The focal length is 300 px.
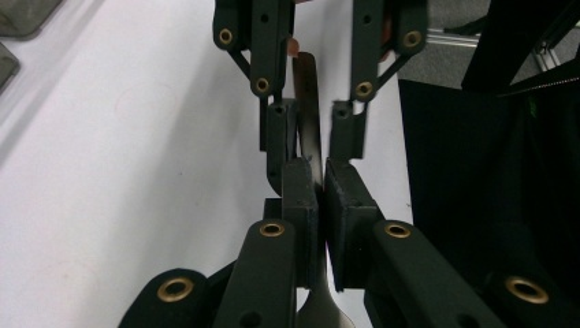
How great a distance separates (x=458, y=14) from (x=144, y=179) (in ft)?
4.409

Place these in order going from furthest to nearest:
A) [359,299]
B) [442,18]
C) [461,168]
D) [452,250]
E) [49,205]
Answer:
1. [442,18]
2. [461,168]
3. [452,250]
4. [49,205]
5. [359,299]

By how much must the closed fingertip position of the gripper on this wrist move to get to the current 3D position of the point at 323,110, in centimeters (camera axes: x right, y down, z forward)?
(1.2, -4.3, 8.2)

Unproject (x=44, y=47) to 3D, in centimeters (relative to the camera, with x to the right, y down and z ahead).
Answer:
(-18.7, -8.9, 22.5)

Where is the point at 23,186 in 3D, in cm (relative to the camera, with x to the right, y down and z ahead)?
(-15.2, 1.3, 16.8)

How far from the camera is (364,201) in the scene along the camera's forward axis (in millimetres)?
77

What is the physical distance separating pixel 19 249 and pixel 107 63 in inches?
5.30

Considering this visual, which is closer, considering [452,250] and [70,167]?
[70,167]

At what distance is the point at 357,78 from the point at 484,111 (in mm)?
254

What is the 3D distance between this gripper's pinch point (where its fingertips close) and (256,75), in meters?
0.051

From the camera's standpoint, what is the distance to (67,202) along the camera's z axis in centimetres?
16.3

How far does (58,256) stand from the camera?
0.149m

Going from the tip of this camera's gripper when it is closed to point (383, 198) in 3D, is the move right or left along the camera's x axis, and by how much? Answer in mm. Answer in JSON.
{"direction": "right", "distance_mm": 42}

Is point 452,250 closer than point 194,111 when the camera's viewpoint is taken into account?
No

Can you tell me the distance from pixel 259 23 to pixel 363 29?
0.041 m

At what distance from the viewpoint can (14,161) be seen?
176 millimetres

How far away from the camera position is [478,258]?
0.717 feet

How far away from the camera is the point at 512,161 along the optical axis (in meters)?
0.255

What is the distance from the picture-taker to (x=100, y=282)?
0.469 ft

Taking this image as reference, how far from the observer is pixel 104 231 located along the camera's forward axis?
6.11 inches

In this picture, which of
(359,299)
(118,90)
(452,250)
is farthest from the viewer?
(452,250)

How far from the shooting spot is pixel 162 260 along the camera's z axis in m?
0.148

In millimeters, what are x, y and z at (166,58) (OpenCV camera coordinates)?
(-92, -79, 219)

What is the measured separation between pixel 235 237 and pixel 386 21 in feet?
0.394

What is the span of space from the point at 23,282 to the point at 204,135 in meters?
0.114

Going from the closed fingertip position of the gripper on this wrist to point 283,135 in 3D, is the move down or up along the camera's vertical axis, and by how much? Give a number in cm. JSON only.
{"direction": "up", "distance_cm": 1.8}

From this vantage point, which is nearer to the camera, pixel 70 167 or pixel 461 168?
pixel 70 167
